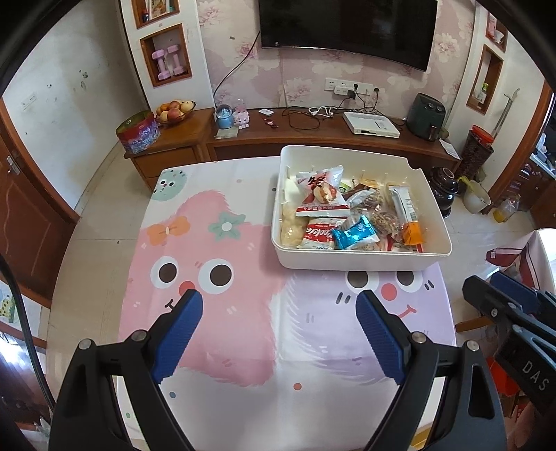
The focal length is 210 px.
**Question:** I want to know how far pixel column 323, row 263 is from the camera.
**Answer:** 32.3 centimetres.

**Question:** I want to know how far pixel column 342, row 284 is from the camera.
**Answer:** 35.0 centimetres.

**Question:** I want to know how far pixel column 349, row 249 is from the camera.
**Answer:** 31.5 centimetres.

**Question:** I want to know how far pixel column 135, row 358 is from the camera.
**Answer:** 5.6 centimetres.

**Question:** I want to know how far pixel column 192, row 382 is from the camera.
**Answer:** 26.7 centimetres.

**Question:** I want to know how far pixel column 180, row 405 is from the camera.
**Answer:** 24.1 centimetres.

